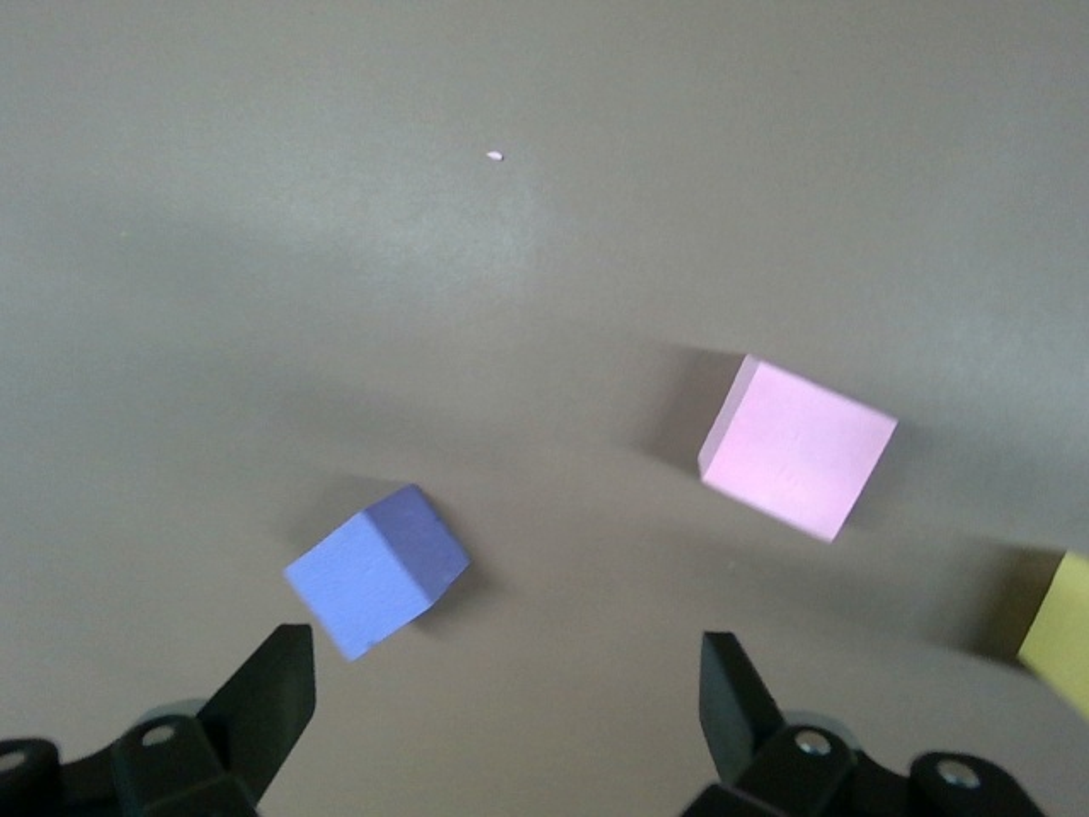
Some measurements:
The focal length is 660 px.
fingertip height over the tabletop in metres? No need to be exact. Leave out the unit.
0.21

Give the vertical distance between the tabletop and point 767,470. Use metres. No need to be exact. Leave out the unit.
0.06

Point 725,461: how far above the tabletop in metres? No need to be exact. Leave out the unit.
0.06

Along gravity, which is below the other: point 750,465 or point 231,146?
point 231,146

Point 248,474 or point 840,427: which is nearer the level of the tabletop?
point 248,474

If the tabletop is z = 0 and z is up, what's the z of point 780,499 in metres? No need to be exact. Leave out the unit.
0.06

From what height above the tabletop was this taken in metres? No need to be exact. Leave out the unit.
0.36

